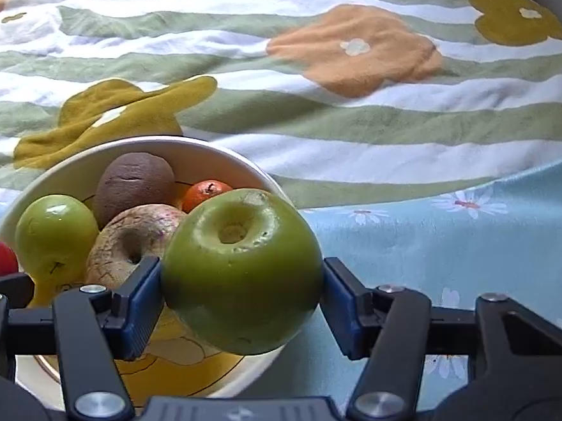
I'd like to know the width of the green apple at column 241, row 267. The green apple at column 241, row 267: about 4.3 cm.
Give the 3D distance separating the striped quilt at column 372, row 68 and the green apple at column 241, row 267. Somewhere around 65.0 cm.
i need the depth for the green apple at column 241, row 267 That's 11.5 cm.
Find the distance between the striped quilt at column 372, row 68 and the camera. I'd estimate 71.0 cm.
